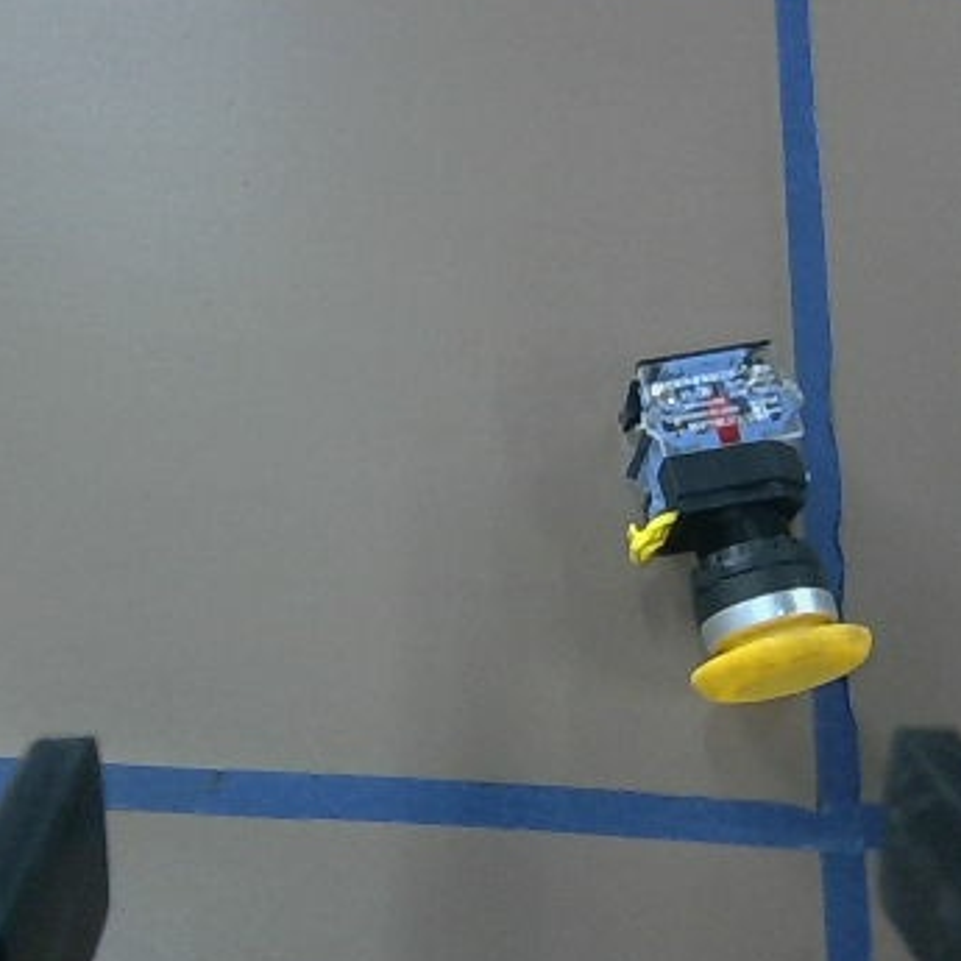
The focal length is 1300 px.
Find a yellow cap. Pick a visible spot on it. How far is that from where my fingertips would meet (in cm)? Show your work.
Where the fingertips would meet: at (489, 774), depth ≈ 15.9 cm
Yellow cap: at (792, 655), depth ≈ 26.9 cm
Ahead = object depth - fingertip depth = 26.9 - 15.9 = 11.0 cm
Right of the fingertips ≈ 7.0 cm
Down from the fingertips ≈ 0.2 cm
Total distance = √(ahead² + right² + down²) = √(11.0² + 7.0² + 0.2²) = 13.0 cm
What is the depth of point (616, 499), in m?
0.317
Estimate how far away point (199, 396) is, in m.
0.324
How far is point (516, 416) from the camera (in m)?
0.324
